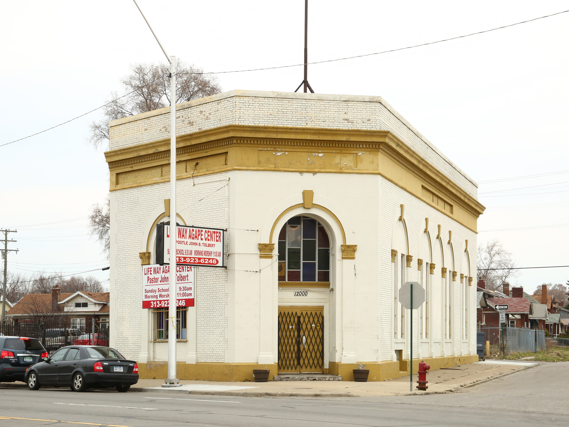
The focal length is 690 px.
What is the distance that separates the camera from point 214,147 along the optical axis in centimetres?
2287

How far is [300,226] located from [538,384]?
944 cm

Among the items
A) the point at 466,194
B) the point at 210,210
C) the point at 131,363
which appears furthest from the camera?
the point at 466,194

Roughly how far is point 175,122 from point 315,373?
9235mm

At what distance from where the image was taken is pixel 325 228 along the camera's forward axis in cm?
2286

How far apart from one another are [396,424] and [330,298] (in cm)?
1121

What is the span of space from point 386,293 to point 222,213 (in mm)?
6172

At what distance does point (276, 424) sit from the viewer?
36.8 ft

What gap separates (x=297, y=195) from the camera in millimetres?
22481

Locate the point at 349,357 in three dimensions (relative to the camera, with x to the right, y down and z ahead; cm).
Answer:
(206, 456, 2180)

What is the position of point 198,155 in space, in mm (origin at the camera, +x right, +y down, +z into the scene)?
(-2891, -1968, 23365)

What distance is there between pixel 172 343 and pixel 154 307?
14.1 ft

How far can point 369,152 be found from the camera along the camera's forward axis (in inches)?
901

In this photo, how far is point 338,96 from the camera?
22.8 m

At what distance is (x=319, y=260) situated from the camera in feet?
75.5

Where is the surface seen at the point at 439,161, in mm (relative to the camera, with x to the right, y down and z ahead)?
(6905, -2319, 30668)

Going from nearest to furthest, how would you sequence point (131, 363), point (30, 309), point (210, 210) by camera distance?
point (131, 363) < point (210, 210) < point (30, 309)

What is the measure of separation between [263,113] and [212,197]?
10.7ft

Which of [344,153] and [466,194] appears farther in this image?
[466,194]

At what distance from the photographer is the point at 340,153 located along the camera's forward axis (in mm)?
22815

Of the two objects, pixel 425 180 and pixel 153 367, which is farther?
pixel 425 180

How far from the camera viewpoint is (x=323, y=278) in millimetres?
22966

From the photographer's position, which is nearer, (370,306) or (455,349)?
(370,306)
